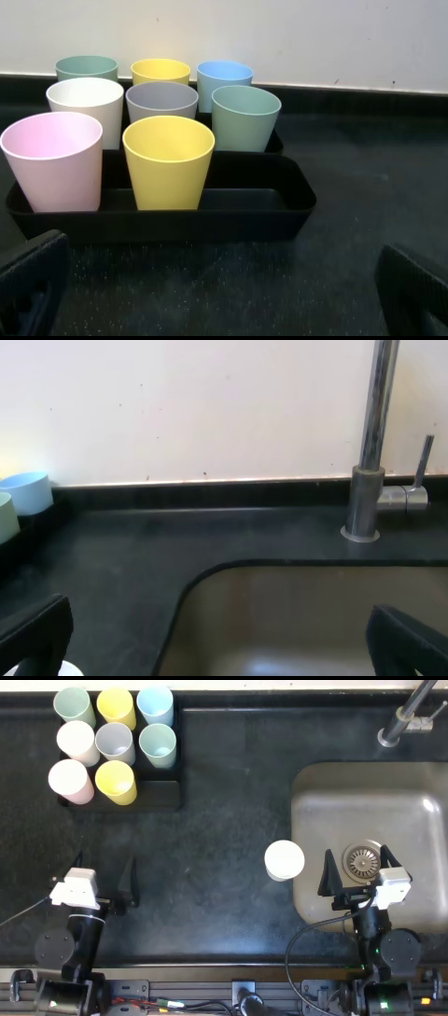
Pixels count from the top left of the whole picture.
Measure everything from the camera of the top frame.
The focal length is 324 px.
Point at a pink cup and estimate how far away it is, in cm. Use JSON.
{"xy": [53, 161], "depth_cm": 23.2}
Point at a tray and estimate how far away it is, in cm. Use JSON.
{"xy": [192, 222], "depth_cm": 27.2}
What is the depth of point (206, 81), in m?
0.40
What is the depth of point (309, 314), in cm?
24.0
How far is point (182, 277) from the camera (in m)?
0.26
